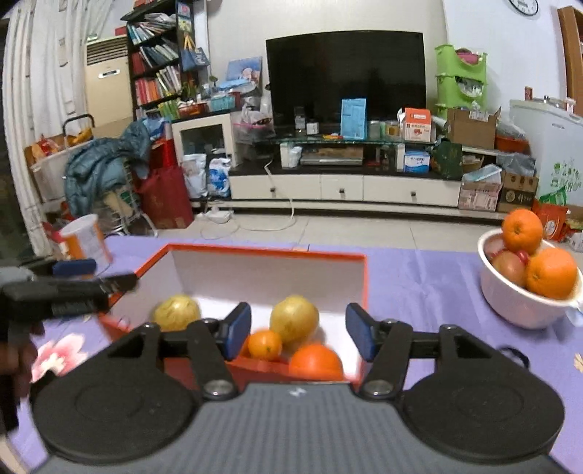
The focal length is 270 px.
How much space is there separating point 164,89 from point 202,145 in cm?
65.6

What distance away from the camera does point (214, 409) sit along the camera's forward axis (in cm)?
4.7

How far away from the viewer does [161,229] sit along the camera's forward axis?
1625mm

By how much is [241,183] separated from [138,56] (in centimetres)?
163.1

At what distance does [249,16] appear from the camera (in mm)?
1609

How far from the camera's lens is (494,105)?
1.433 metres

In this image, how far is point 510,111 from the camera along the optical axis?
135.5 cm

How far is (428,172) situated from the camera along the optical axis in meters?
1.373

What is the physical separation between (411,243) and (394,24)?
162.9 centimetres

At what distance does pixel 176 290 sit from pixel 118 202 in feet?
4.056

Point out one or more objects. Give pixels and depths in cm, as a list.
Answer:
- small orange (266, 343): 26.8 cm
- box (255, 252): 34.8 cm
- white bowl (517, 306): 27.5 cm

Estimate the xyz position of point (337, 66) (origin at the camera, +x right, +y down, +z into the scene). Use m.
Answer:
(0.233, -1.106, 1.442)

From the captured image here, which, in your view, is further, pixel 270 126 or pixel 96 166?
pixel 270 126

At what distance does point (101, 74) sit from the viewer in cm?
152.2

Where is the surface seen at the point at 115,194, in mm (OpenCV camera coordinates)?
(-1025, -266, 1238)

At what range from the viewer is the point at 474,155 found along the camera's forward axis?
1309 mm

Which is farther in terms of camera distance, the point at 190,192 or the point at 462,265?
the point at 190,192
